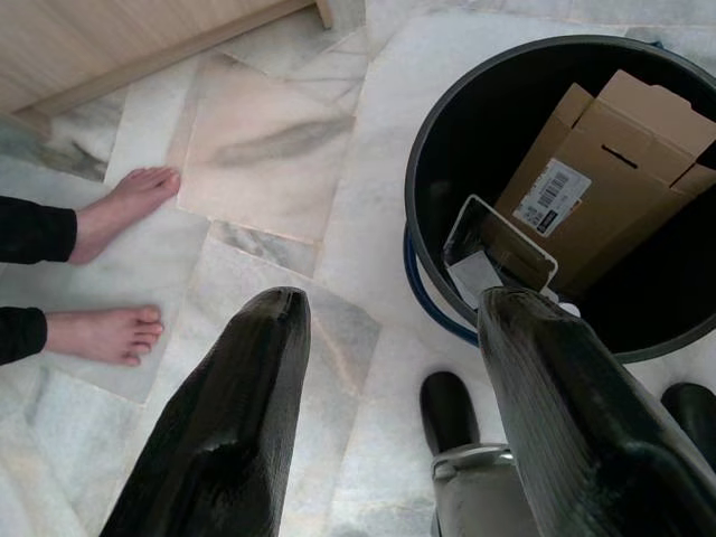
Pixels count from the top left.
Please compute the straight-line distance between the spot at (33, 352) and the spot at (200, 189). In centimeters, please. I'd say 35.6 cm.
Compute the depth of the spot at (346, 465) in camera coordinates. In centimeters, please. It's 63.9 cm away.
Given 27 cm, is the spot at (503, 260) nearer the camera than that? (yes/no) No.
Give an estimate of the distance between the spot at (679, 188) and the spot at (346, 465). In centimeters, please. It's about 52.4 cm.
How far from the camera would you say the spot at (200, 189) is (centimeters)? I'd say 78.2 cm.
